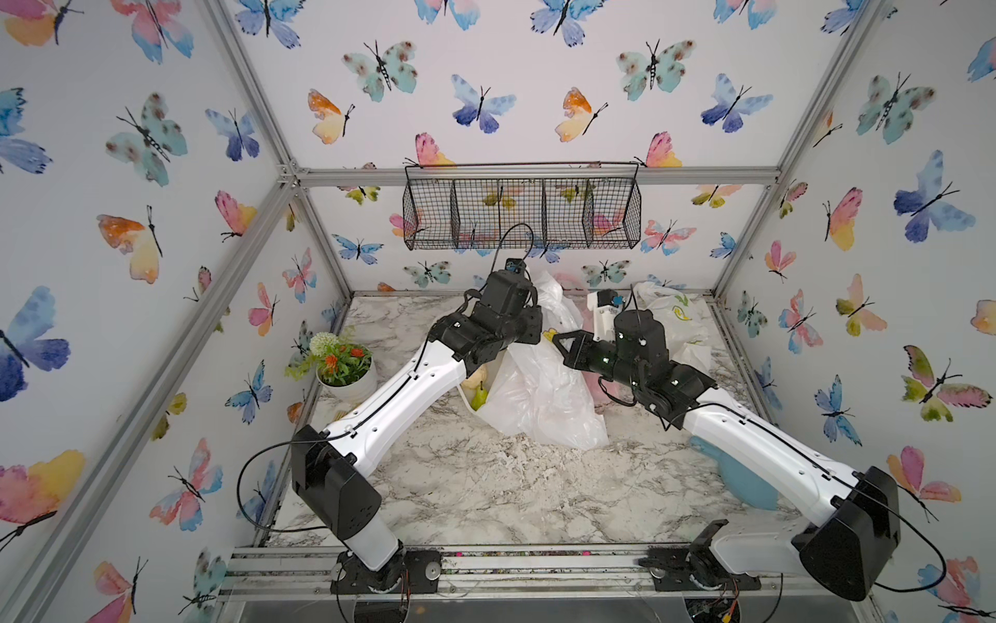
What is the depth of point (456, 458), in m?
0.903
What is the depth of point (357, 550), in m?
0.558
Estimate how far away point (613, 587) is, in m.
0.744
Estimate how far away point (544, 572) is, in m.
0.766
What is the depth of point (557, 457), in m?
0.902
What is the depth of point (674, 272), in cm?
120.8
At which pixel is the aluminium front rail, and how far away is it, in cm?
(559, 569), 76.7 cm
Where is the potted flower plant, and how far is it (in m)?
(345, 372), 0.854 m
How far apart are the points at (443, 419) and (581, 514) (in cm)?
38.4
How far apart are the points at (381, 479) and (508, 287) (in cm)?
58.2
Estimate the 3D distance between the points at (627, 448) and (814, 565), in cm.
47.3
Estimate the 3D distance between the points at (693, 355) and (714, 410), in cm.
43.9
